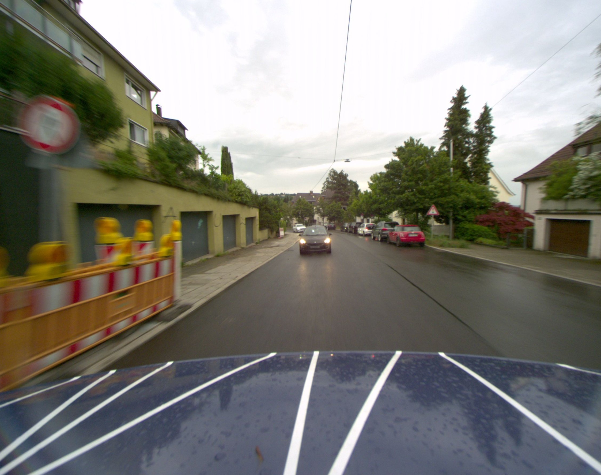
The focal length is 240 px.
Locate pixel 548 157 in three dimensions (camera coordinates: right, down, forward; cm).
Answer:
(2237, -717, 2019)

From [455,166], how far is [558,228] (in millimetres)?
10000

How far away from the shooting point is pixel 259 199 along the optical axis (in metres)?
22.9

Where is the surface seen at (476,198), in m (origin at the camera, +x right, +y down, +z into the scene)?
(13.98, -3.10, 18.25)

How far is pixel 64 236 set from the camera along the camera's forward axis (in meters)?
5.39

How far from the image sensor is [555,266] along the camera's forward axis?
8.64 metres

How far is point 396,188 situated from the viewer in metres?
19.3

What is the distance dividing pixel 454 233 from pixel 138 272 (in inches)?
880

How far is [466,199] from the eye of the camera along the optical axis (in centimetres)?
1889

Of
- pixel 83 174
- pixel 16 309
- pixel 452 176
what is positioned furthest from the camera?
pixel 452 176

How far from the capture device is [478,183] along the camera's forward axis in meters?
20.5

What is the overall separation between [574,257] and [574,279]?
7989mm

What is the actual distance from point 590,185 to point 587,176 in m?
0.44

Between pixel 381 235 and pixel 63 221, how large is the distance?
18.2 meters

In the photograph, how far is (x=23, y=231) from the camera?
4.44 metres

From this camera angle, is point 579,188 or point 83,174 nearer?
point 83,174

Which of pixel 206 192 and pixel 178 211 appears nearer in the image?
pixel 178 211

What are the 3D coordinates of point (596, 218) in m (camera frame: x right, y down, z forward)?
(14.05, -0.91, 10.57)

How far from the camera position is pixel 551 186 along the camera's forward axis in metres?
13.1

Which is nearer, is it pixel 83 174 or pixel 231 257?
pixel 83 174

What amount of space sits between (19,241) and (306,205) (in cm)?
6436

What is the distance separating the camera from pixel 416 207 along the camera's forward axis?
58.9 feet

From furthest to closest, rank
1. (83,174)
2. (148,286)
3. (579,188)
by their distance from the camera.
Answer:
(579,188) > (148,286) > (83,174)
